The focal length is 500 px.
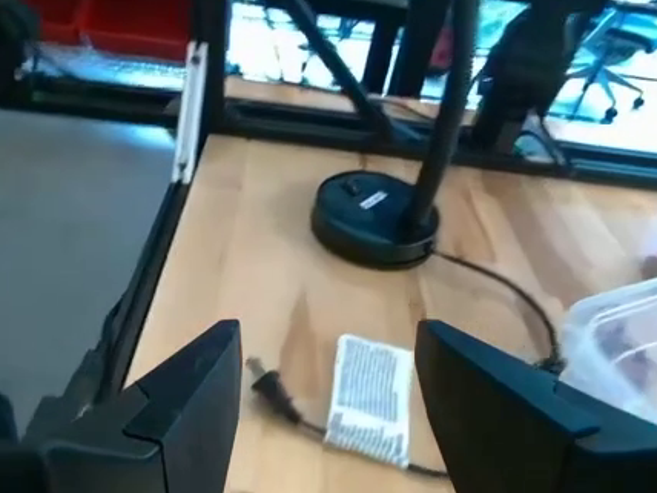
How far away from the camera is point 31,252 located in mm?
1502

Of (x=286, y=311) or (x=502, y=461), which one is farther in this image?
(x=286, y=311)

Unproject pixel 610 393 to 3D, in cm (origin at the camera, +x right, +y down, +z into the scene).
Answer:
(11.9, 6.3, 21.9)

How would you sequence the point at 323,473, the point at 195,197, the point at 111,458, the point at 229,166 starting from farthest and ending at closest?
the point at 229,166 → the point at 195,197 → the point at 323,473 → the point at 111,458

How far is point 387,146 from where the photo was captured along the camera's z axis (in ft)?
2.02

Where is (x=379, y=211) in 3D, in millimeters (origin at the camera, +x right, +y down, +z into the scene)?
(47, -33, 478)

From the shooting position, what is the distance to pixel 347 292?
1.415ft

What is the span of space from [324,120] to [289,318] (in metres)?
0.33

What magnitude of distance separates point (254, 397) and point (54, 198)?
1698mm

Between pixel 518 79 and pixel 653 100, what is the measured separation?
11.089 ft

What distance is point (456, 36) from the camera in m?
0.37

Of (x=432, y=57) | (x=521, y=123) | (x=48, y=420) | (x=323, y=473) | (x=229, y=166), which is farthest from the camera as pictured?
(x=432, y=57)

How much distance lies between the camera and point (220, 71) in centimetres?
54.7

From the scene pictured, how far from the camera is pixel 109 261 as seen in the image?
1533 mm

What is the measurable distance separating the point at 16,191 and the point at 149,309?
1688mm

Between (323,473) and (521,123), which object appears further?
(521,123)

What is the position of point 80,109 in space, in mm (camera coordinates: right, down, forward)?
(-298, -164, 575)

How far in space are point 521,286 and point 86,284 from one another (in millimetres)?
1329

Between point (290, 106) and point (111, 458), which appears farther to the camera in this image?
point (290, 106)

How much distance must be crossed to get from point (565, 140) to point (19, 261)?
4.929 ft

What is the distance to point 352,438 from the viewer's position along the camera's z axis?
31.9 centimetres

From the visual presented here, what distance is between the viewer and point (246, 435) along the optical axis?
31.4 centimetres

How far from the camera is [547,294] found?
478 mm
